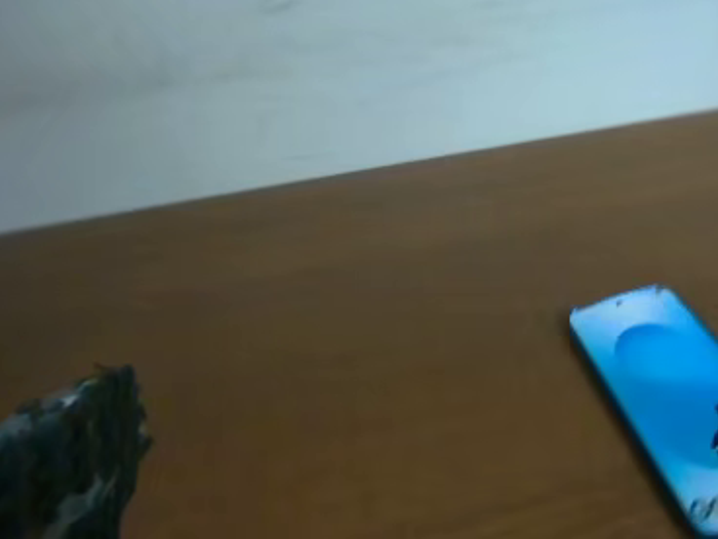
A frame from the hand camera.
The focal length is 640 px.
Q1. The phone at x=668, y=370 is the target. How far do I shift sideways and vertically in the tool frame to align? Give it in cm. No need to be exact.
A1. right by 13; down by 18

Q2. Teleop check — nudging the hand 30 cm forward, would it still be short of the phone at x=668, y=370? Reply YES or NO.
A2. NO

